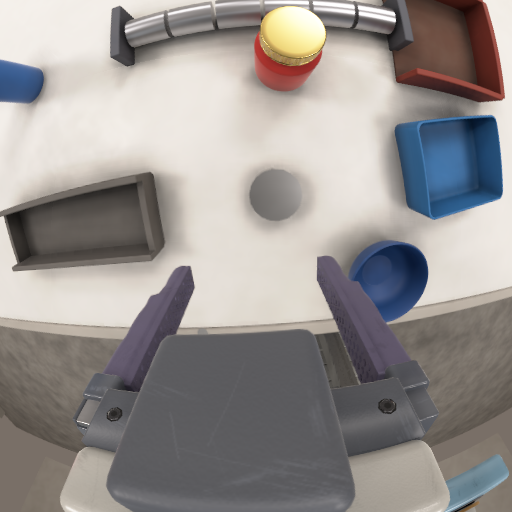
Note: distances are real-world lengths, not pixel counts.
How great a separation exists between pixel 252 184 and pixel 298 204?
0.05 m

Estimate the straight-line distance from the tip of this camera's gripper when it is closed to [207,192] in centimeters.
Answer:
15.9

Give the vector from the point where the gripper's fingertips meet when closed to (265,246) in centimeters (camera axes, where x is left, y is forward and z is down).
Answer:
(-1.3, 14.8, -2.2)

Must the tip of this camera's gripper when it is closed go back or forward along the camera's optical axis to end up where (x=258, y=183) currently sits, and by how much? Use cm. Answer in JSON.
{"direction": "forward", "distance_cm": 9.5}

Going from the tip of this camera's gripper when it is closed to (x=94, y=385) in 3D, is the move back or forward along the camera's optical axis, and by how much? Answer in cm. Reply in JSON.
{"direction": "back", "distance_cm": 10.0}

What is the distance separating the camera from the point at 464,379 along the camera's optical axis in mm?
1667

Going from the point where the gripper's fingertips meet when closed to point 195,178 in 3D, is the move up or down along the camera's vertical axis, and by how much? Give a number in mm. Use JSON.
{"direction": "up", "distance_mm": 99}

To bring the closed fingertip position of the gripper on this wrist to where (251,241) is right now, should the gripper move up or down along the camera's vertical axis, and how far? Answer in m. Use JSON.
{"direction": "up", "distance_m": 0.028}

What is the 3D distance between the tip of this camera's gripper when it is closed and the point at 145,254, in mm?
156

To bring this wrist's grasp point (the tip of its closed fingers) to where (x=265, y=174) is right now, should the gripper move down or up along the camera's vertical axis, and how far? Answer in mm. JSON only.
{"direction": "up", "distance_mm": 94}

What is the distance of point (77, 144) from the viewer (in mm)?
263

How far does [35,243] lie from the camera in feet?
1.01

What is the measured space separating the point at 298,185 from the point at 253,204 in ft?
0.17

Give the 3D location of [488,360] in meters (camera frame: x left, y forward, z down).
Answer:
(-2.144, 1.598, 0.964)

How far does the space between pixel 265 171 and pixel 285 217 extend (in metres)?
0.05

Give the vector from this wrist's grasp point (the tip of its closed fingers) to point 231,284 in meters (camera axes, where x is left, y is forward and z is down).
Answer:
(0.031, 0.168, 0.026)

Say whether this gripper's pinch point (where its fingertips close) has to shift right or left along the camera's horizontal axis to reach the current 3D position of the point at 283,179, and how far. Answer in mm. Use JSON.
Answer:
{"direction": "right", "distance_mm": 29}

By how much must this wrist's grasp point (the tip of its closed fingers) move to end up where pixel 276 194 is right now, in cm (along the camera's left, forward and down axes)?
(-2.2, 9.9, -7.5)

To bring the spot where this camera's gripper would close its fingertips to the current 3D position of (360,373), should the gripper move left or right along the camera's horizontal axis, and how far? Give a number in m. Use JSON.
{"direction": "right", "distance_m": 0.041}

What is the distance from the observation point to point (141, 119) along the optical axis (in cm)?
25.6
